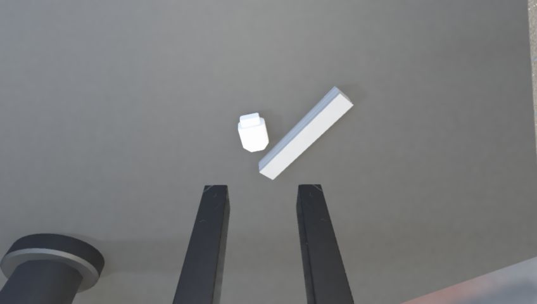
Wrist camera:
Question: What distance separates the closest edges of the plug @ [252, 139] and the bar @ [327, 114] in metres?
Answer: 0.011 metres

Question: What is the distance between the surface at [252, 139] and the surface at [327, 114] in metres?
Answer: 0.059 metres

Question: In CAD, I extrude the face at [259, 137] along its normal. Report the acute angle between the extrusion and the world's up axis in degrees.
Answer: 0°

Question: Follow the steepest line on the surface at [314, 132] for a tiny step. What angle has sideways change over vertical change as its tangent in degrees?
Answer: 90°

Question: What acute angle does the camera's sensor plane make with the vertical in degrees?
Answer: 52°

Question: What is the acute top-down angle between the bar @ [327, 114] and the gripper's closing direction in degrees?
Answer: 51°

